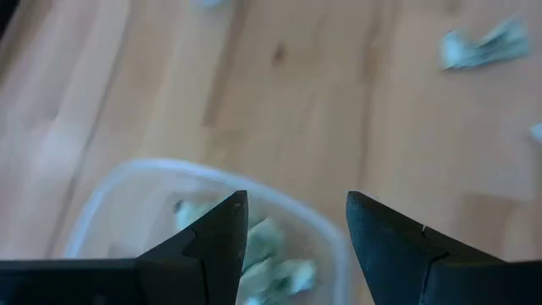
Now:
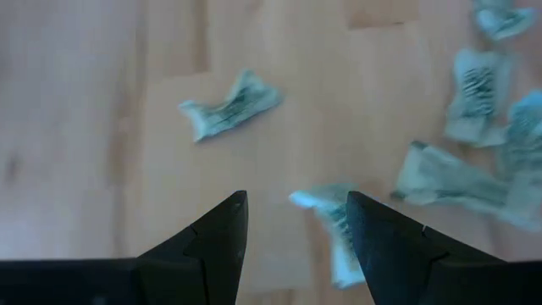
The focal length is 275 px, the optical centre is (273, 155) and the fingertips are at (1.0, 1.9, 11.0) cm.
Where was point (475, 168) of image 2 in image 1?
out of view
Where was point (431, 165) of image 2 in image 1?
out of view
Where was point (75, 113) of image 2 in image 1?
[335, 25]
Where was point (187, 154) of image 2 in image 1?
[432, 80]
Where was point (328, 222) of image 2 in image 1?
out of view
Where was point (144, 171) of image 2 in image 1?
[392, 82]
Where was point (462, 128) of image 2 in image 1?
out of view
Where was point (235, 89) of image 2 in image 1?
[495, 32]
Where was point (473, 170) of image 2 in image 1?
out of view
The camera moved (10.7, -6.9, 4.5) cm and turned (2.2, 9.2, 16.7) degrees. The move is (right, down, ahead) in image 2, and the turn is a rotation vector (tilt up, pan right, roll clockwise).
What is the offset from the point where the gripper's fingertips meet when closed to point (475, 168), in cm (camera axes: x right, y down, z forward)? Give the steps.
Match in image 1: out of view, so can't triangulate
Depth ≈ 13.9 cm
Right of the camera = (x − centre x) × depth ÷ focal length = (475 − 273) × 13.9 ÷ 275 = 10.2 cm
Down from the camera = (y − centre y) × depth ÷ focal length = (168 − 155) × 13.9 ÷ 275 = 0.7 cm
Offset = (right, down, depth) − fingertips = (10.2, 0.7, 13.9) − (1.0, 1.9, 11.0) = (9.2, -1.2, 2.9) cm
Would the fingertips close on that exact spot? no
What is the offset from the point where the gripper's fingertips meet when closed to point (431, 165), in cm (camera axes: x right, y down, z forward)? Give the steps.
Match in image 1: out of view, so can't triangulate
Depth ≈ 14.0 cm
Right of the camera = (x − centre x) × depth ÷ focal length = (431 − 273) × 14.0 ÷ 275 = 8.0 cm
Down from the camera = (y − centre y) × depth ÷ focal length = (165 − 155) × 14.0 ÷ 275 = 0.5 cm
Offset = (right, down, depth) − fingertips = (8.0, 0.5, 14.0) − (1.0, 1.9, 11.0) = (7.0, -1.4, 3.0) cm
Would the fingertips close on that exact spot? no
